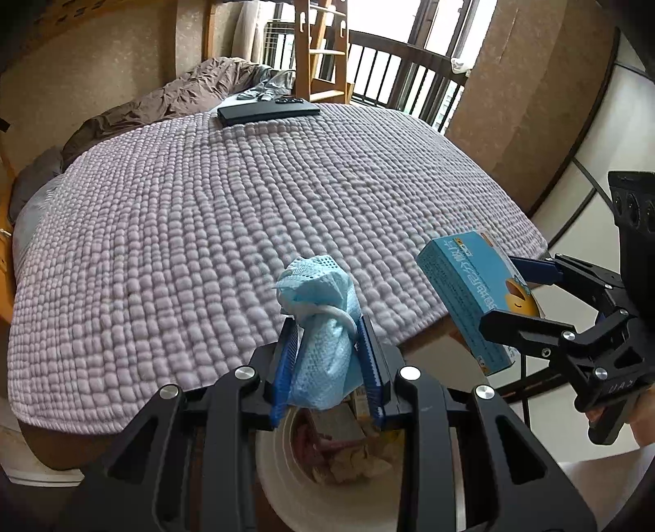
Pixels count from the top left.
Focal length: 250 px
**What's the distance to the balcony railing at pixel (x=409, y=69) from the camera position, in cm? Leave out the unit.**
143.5

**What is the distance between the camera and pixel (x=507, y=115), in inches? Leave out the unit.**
28.7

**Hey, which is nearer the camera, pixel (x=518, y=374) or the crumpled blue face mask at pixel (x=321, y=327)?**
crumpled blue face mask at pixel (x=321, y=327)

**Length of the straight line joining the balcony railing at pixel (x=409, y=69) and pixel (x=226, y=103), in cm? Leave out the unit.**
141.0

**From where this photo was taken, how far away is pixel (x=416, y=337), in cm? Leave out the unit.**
17.7

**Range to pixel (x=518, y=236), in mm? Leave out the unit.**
274

